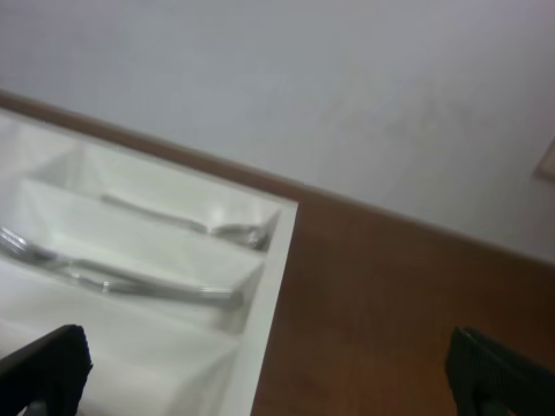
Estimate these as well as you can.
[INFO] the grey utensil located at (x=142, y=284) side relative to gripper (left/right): left
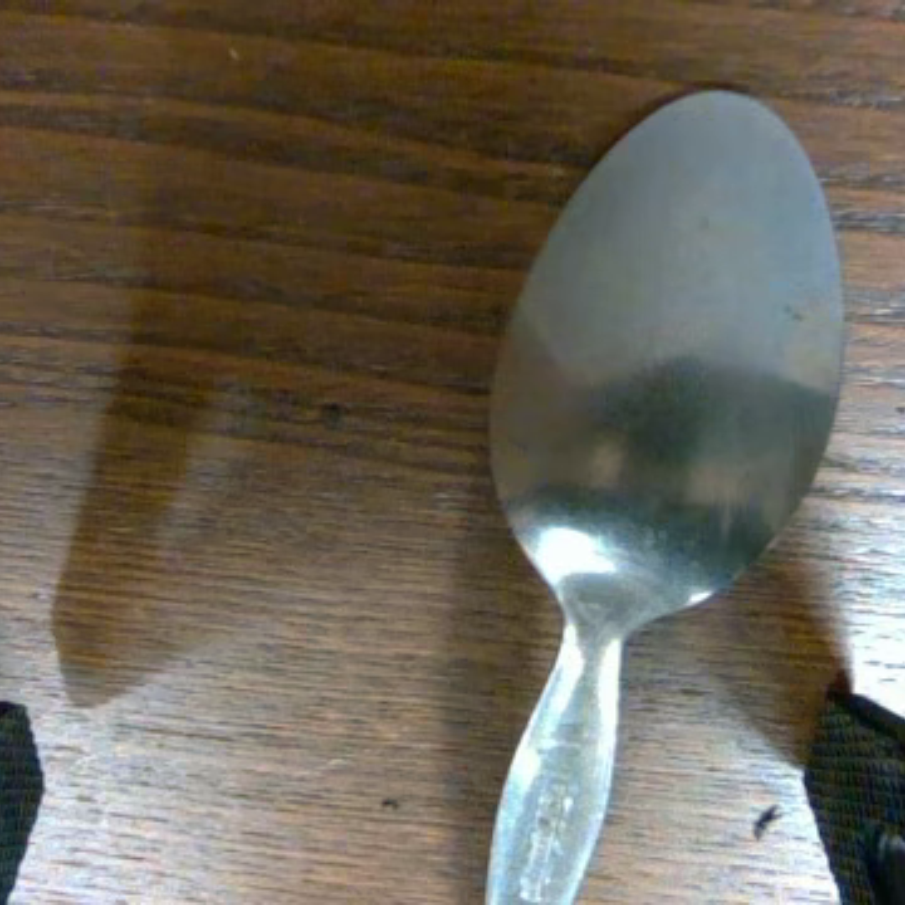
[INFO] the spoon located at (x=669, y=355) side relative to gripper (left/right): right
